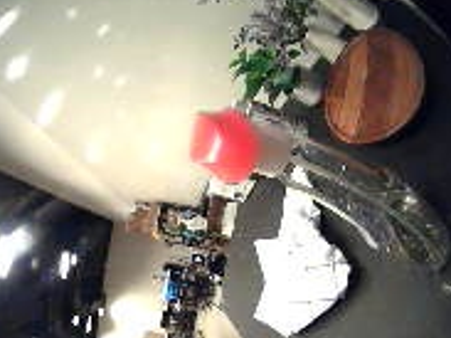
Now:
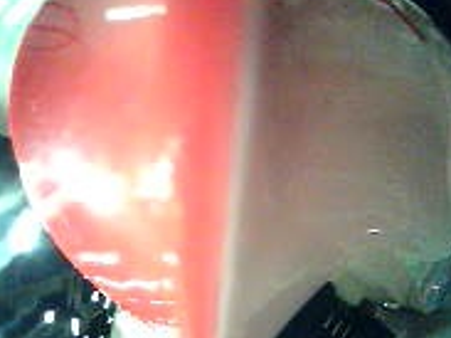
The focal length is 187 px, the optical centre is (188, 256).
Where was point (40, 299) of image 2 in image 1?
[21, 329]
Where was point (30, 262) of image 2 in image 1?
[9, 290]
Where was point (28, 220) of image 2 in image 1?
[5, 246]
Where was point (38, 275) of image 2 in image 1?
[17, 301]
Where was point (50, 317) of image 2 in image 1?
out of view
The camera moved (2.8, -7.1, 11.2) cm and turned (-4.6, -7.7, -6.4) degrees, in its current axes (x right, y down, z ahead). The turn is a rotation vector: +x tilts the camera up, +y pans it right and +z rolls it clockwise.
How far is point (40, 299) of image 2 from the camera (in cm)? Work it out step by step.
Same point in image 1: (21, 329)
Lens distortion: too large to triangulate
Depth ≈ 304.0 cm
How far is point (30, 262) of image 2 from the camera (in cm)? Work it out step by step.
Same point in image 1: (9, 290)
Lens distortion: too large to triangulate
Depth ≈ 270.3 cm
